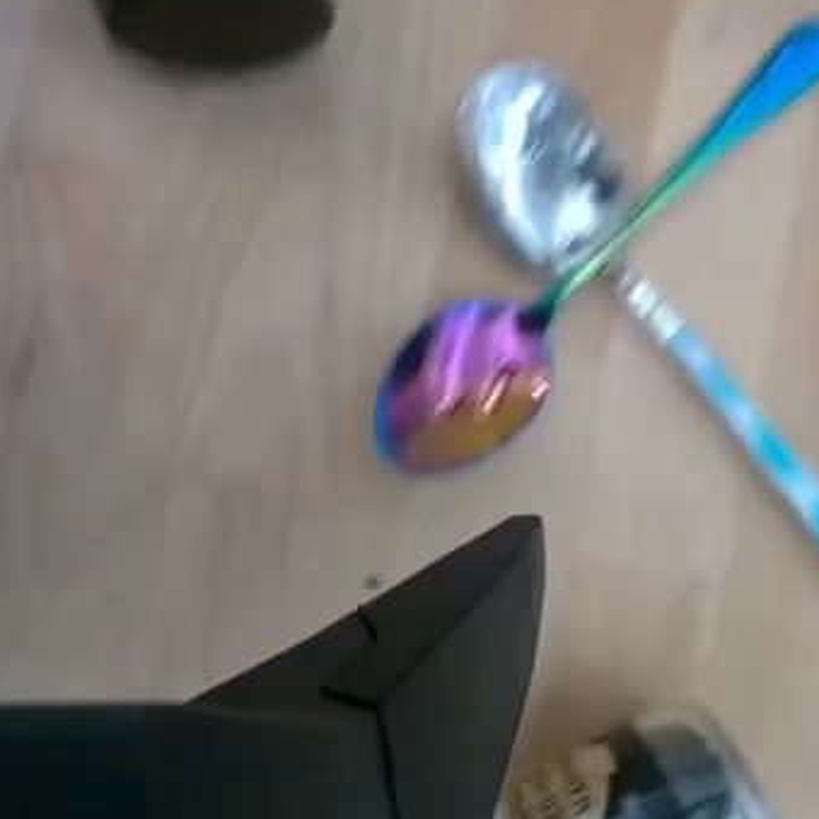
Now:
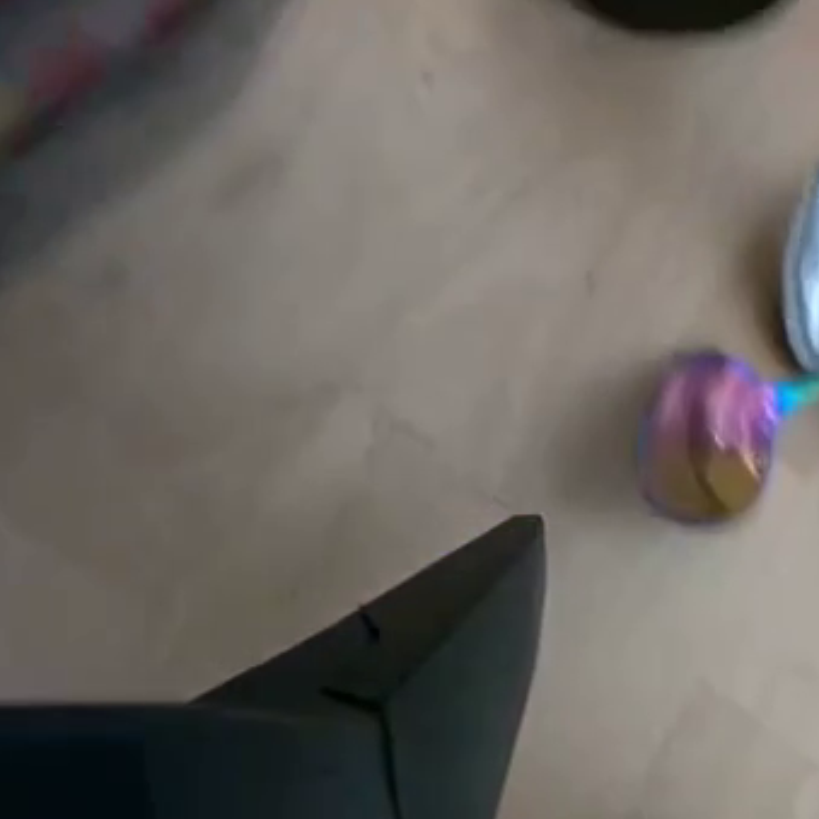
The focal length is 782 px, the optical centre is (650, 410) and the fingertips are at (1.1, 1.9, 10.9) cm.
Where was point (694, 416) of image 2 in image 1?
[449, 378]
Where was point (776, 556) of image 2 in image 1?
[599, 436]
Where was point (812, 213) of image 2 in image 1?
[476, 151]
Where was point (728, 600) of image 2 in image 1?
[562, 488]
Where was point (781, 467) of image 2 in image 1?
[567, 362]
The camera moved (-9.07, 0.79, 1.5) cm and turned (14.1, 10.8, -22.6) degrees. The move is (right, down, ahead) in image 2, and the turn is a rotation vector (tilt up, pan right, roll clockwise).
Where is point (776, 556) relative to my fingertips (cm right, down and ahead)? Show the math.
In image 1: (599, 436)
Lens distortion: small
Corrected for the turn = (599, 436) rotated by (-14.1, -10.8, 22.6) degrees = (400, 580)
Disparity in x = 400 - 776 = -376 px
Pixels from centre = 400 - 650 = -250 px
Depth = (focal length × move right - pixels from centre × move ahead) / disparity = (782 × (-9.07) - (-250) × 1.5) / (-376) = (-7092.74 - (-375)) / (-376) = -6717.74 / (-376) = 17.9 cm
Right of the camera = (x - centre x) × depth / focal length = (776 - 650) × 17.9 / 782 = 2.9 cm
Down from the camera = (y - centre y) × depth / focal length = (556 - 410) × 17.9 / 782 = 3.3 cm
From the fingertips = (right, down, depth) - fingertips = (2.9, 3.3, 17.9) - (1.1, 1.9, 10.9) = (1.8, 1.4, 7.0) cm
Would the fingertips close on that exact spot? no
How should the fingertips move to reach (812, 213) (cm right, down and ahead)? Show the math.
In image 1: (476, 151)
Lens distortion: small
Corrected for the turn = (476, 151) rotated by (-14.1, -10.8, 22.6) degrees = (409, 267)
Disparity in x = 409 - 812 = -403 px
Pixels from centre = 409 - 650 = -241 px
Depth = (focal length × move right - pixels from centre × move ahead) / disparity = (782 × (-9.07) - (-241) × 1.5) / (-403) = (-7092.74 - (-361.5)) / (-403) = -6731.24 / (-403) = 16.7 cm
Right of the camera = (x - centre x) × depth / focal length = (812 - 650) × 16.7 / 782 = 3.5 cm
Down from the camera = (y - centre y) × depth / focal length = (213 - 410) × 16.7 / 782 = -4.2 cm
From the fingertips = (right, down, depth) - fingertips = (3.5, -4.2, 16.7) - (1.1, 1.9, 10.9) = (2.4, -6.1, 5.8) cm
Would the fingertips close on that exact spot? no
